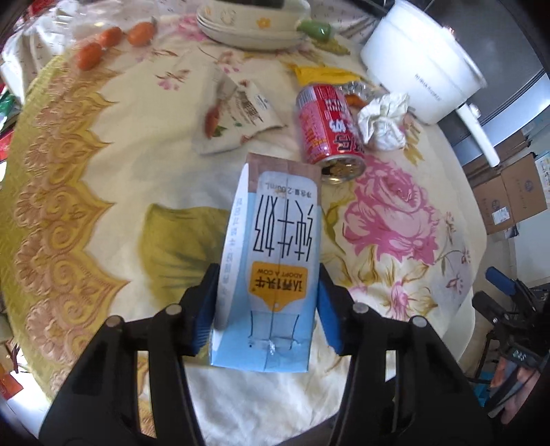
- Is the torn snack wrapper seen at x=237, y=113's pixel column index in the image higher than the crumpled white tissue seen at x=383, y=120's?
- No
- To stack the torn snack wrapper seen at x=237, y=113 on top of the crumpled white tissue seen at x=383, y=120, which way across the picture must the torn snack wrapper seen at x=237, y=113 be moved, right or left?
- Right
